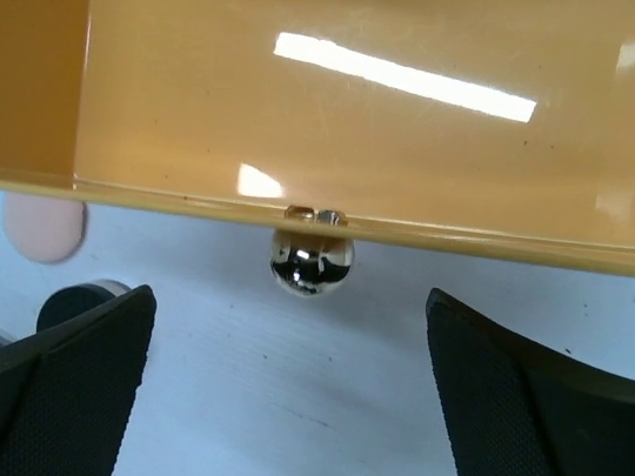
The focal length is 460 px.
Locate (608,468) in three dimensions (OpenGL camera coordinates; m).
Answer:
(0.038, -0.030, -0.059)

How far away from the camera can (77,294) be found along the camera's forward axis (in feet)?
0.877

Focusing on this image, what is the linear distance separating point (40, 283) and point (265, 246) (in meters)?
0.162

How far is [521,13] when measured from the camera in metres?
0.143

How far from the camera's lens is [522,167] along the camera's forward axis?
14.7cm

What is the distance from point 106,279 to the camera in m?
0.292

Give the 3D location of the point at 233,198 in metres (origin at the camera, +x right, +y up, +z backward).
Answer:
(-0.030, 0.014, -0.166)

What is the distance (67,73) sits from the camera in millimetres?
164

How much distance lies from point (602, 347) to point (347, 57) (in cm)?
19.4

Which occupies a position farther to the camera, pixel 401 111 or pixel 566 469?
pixel 401 111

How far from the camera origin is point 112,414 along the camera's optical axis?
0.114m

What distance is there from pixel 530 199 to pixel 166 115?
0.424 feet

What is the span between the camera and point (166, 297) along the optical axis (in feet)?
0.929

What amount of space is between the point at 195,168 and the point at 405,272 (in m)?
0.132

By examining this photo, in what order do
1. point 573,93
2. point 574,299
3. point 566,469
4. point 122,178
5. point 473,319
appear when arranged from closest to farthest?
point 566,469 → point 473,319 → point 573,93 → point 122,178 → point 574,299

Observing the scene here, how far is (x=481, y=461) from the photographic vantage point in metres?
0.099

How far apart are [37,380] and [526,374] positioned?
3.48 inches

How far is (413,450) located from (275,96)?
20.5 centimetres

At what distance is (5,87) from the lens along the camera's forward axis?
5.57 inches

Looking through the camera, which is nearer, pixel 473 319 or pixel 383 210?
pixel 473 319

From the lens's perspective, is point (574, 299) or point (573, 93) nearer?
point (573, 93)

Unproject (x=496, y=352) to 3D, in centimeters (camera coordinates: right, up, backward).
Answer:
(3.6, -2.3, -9.3)

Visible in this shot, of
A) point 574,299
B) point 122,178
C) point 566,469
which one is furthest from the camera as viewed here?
point 574,299
